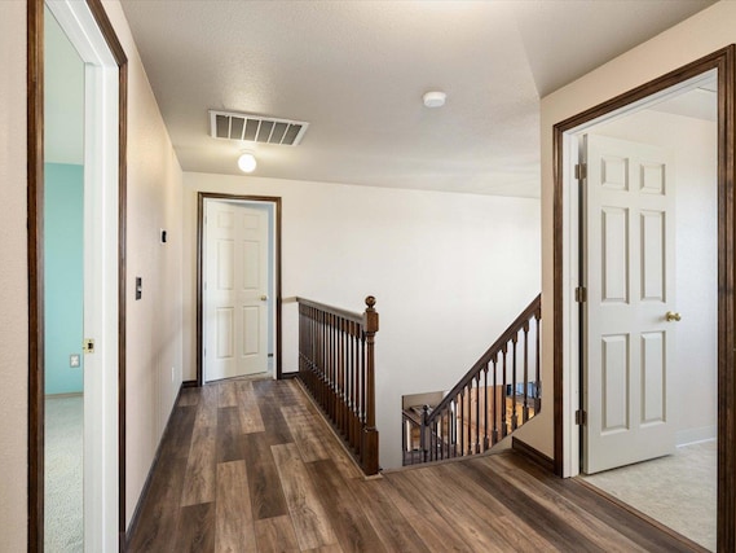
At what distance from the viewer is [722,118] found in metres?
1.61

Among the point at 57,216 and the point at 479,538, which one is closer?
the point at 479,538

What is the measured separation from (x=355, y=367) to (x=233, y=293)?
2404 millimetres

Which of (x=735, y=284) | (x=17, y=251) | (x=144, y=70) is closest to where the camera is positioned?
(x=17, y=251)

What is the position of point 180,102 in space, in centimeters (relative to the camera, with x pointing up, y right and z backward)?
(109, -118, -258)

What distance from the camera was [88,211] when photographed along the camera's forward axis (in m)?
1.57

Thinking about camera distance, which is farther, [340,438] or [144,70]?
[340,438]

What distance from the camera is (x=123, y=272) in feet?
5.44

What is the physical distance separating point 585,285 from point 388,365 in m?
3.06

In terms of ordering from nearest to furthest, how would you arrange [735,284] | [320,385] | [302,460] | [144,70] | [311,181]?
[735,284], [144,70], [302,460], [320,385], [311,181]

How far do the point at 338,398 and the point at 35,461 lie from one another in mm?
2228

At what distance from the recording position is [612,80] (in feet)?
6.80

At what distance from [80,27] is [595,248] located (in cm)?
260

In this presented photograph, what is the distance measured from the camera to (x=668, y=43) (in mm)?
1803

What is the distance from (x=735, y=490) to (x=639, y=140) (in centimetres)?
205

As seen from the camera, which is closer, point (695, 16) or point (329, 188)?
point (695, 16)

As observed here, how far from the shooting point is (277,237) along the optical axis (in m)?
4.63

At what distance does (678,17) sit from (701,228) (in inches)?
70.1

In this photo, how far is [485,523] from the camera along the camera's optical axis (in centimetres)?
190

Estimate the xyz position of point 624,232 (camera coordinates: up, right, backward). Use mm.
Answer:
(267, 1557, -2488)

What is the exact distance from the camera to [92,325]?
154 cm

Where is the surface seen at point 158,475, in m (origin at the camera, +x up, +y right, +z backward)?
(-1.12, -1.18, -2.31)

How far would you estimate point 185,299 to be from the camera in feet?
14.3
